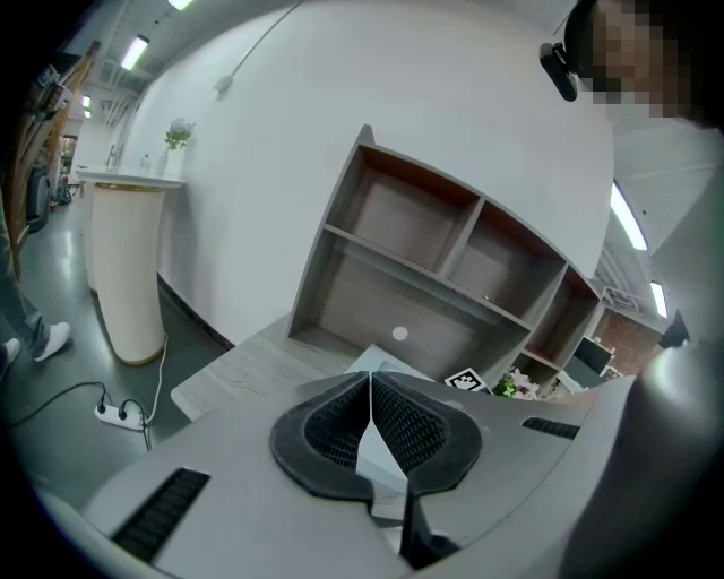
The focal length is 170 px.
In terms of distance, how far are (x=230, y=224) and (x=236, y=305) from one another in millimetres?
347

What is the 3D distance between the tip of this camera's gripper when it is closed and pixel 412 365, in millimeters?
539

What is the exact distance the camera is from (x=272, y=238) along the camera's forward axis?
543mm

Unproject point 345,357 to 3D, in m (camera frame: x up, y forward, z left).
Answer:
(-0.214, 0.504, 0.061)

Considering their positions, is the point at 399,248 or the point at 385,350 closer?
the point at 399,248

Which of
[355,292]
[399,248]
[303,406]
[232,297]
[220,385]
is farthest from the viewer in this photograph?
[232,297]

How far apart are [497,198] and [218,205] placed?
102.9 cm

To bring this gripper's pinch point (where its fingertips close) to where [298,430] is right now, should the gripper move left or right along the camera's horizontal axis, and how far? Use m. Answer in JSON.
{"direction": "left", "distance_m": 0.032}

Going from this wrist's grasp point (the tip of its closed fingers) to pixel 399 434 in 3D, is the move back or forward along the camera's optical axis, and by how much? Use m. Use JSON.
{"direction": "back", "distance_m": 0.035}

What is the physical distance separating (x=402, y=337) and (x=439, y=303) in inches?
6.54

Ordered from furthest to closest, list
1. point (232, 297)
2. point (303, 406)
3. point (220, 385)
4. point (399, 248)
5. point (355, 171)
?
1. point (232, 297)
2. point (399, 248)
3. point (355, 171)
4. point (220, 385)
5. point (303, 406)

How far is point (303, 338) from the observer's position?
0.500m

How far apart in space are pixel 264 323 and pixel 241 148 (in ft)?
2.404

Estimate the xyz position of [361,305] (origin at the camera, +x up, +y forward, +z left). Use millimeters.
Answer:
(-55, 549, 13)

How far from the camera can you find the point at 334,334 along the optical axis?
58.8 centimetres

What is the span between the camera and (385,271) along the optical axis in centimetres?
50.7

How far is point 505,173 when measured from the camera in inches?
14.62

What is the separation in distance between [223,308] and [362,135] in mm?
875

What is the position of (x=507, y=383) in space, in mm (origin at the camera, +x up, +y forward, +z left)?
(-305, 411, -453)

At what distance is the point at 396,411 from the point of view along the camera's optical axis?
78 millimetres

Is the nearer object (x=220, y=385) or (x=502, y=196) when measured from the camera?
(x=220, y=385)

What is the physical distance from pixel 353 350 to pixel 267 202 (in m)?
0.595

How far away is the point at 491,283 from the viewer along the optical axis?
0.462 m

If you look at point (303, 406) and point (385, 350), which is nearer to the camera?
point (303, 406)

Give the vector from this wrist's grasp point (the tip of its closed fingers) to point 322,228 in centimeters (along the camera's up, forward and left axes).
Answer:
(19.3, 26.9, 10.7)

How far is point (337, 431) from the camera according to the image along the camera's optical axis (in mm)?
72

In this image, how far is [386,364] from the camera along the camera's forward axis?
1.566 feet
